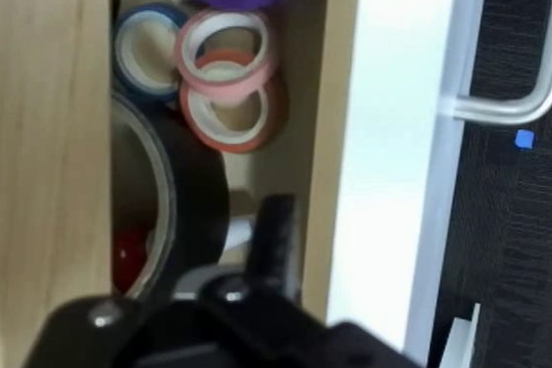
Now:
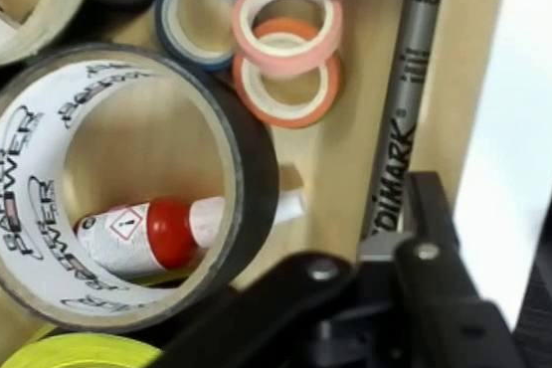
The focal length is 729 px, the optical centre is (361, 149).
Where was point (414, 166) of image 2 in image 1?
moved
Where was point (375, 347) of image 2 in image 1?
on the gripper
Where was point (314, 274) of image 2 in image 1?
on the gripper
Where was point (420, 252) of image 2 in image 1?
on the gripper
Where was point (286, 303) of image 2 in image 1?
on the gripper
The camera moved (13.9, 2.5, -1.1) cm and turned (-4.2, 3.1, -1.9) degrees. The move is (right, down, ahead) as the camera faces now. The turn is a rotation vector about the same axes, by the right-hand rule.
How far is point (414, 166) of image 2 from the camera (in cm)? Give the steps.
Same point in image 1: it moved, so can't triangulate
Estimated depth ≈ 17.7 cm
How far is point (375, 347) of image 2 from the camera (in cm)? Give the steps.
Same point in image 1: it moves with the camera, so can't triangulate
Estimated depth ≈ 12.1 cm
